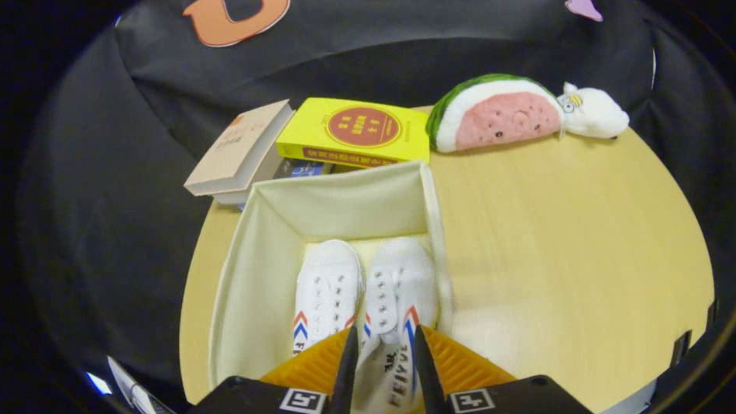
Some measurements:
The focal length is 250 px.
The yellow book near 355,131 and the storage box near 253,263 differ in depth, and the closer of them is the storage box.
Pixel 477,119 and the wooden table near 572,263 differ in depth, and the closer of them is the wooden table near 572,263.
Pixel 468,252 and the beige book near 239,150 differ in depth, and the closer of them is pixel 468,252.
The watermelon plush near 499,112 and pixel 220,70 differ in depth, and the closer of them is the watermelon plush near 499,112.
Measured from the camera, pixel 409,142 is 0.41 metres away.
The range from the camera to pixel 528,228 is 0.30 metres.
